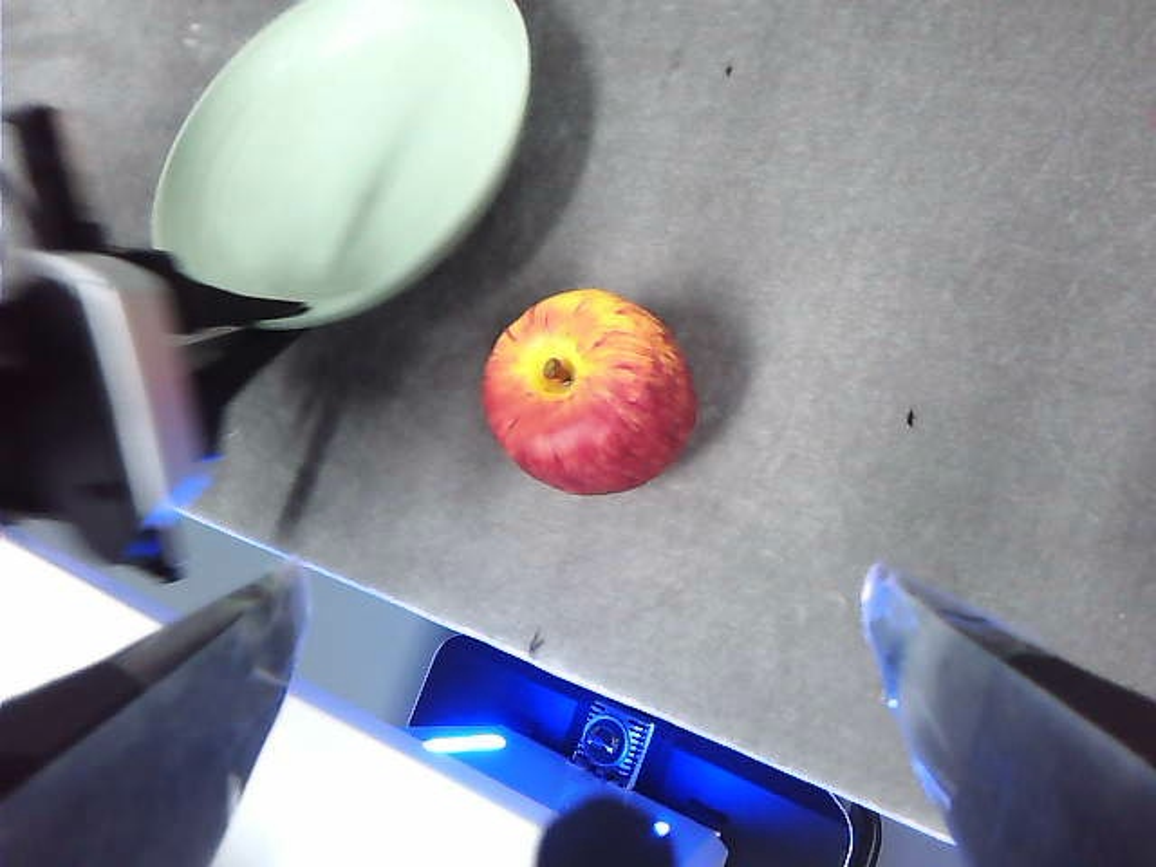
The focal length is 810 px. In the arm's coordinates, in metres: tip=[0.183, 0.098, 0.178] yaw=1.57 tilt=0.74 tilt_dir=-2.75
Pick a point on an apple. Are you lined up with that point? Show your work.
Apple: at (589, 391)
Going straight down, the gripper lands at: (744, 641)
Error right in the image ≈ -0.036 m
Error up in the image ≈ 0.074 m
Image right, in the arm's axes = (cos(yaw), sin(yaw)) = (cos(1.57), sin(1.57)) = (0.001, 1.000)
Image up, in the arm's axes = (-sin(yaw), cos(yaw)) = (-1.000, 0.001)
Move = error right × image right + error up × image up = -0.036 × (0.001, 1.000) + 0.074 × (-1.000, 0.001) = (-0.074, -0.036) m
New position = tip + move = (0.183, 0.098) + (-0.074, -0.036) = (0.109, 0.062) m
Distance to move = √((-0.074)² + (-0.036)²) = 0.082 m
Lined up (within 0.02 m)? 0.082 ≥ 0.02, so no
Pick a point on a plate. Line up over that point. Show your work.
Plate: at (342, 156)
Going straight down, the gripper lands at: (744, 641)
Error right in the image ≈ -0.186 m
Error up in the image ≈ 0.235 m
Image right, in the arm's axes = (cos(yaw), sin(yaw)) = (cos(1.57), sin(1.57)) = (0.001, 1.000)
Image up, in the arm's axes = (-sin(yaw), cos(yaw)) = (-1.000, 0.001)
Move = error right × image right + error up × image up = -0.186 × (0.001, 1.000) + 0.235 × (-1.000, 0.001) = (-0.235, -0.186) m
New position = tip + move = (0.183, 0.098) + (-0.235, -0.186) = (-0.052, -0.088) m
Distance to move = √((-0.235)² + (-0.186)²) = 0.300 m
Lined up to begin with (within 0.02 m)? 0.300 ≥ 0.02, so no
